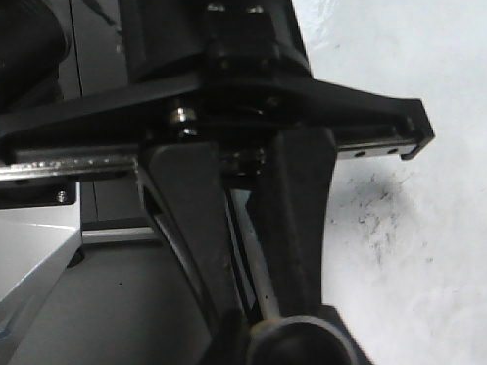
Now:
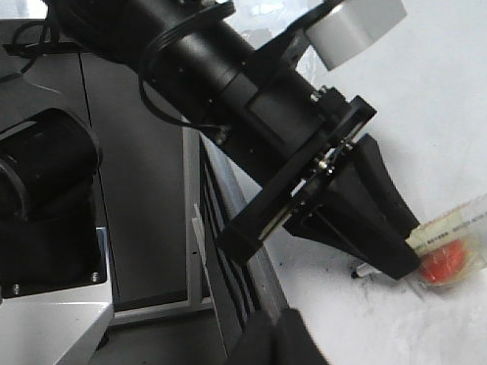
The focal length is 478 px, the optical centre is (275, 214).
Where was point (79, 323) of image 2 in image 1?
[41, 247]
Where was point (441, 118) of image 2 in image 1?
out of view
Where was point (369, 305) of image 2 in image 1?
[386, 273]
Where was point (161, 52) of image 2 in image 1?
moved
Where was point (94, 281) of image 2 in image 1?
[60, 201]
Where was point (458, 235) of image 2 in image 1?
moved
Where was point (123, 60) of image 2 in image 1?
moved
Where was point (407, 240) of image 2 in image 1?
moved
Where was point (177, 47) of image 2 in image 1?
moved
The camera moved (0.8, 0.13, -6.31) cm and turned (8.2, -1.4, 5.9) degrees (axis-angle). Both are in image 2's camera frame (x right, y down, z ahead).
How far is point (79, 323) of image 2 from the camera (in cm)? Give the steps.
In image 1: (41, 247)
Lens distortion: small
Corrected for the turn = (41, 247) rotated by (-8.2, 1.4, -5.9) degrees = (58, 340)
Parallax in x = 58 - 79 = -21 px
Pixels from centre = 58 - 275 = -217 px
Depth = (focal length * move right - pixels from centre * move ahead) / parallax = (478 * 0.8 - (-217) * (-6.31)) / (-21) = (382.4 - 1369.27) / (-21) = -986.87 / (-21) = 47.0 cm
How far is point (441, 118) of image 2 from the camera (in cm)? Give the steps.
In image 1: out of view, so can't triangulate
Estimated depth: about 32.7 cm
